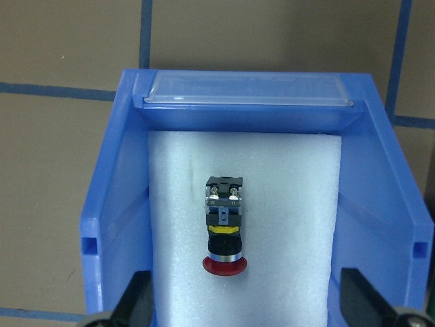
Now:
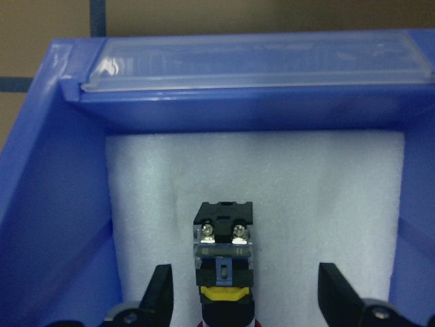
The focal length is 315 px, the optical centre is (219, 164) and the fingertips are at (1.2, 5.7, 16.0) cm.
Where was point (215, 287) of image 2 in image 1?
[217, 226]
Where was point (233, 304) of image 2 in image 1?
[228, 235]
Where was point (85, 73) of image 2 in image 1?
[146, 91]
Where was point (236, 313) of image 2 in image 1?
[230, 242]
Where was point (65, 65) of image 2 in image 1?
[134, 86]
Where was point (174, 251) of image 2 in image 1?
[190, 209]
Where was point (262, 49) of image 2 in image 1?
[251, 81]
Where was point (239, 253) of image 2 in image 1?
[233, 204]
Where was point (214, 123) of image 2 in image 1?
[220, 125]
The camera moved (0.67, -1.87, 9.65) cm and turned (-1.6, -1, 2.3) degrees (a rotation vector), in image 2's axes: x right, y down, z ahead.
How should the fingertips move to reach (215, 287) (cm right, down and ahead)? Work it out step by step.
Match in image 1: (217, 226)
Lens distortion: small
Without the rotation = (217, 226) rotated by (1.6, 1, -2.3) degrees = (225, 217)
Disparity in y = 217 - 287 = -70 px
Pixels from centre = 217 - 164 = 53 px
Depth = (focal length * move down - pixels from centre * move ahead) / disparity = (315 * (-1.87) - 53 * 9.65) / (-70) = (-589.05 - 511.45) / (-70) = -1100.5 / (-70) = 15.7 cm
Right of the camera = (x - centre x) * depth / focal length = (215 - 219) * 15.7 / 315 = -0.2 cm
Down from the camera = (y - centre y) * depth / focal length = (287 - 164) * 15.7 / 315 = 6.1 cm
From the fingertips = (right, down, depth) - fingertips = (-0.2, 6.1, 15.7) - (1.2, 5.7, 16.0) = (-1.4, 0.4, -0.3) cm
Would the fingertips close on that exact spot? yes
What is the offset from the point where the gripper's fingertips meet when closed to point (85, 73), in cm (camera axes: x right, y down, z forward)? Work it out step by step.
Match in image 1: (146, 91)
Lens distortion: small
Without the rotation = (146, 91) rotated by (1.6, 1, -2.3) degrees = (148, 85)
Disparity in x = 148 - 85 = 63 px
Pixels from centre = 148 - 219 = -71 px
Depth = (focal length * move right - pixels from centre * move ahead) / disparity = (315 * 0.67 - (-71) * 9.65) / 63 = (211.05 - (-685.15)) / 63 = 896.2 / 63 = 14.2 cm
Right of the camera = (x - centre x) * depth / focal length = (85 - 219) * 14.2 / 315 = -6.0 cm
Down from the camera = (y - centre y) * depth / focal length = (73 - 164) * 14.2 / 315 = -4.1 cm
From the fingertips = (right, down, depth) - fingertips = (-6.0, -4.1, 14.2) - (1.2, 5.7, 16.0) = (-7.2, -9.8, -1.8) cm
Would the fingertips close on that exact spot? no
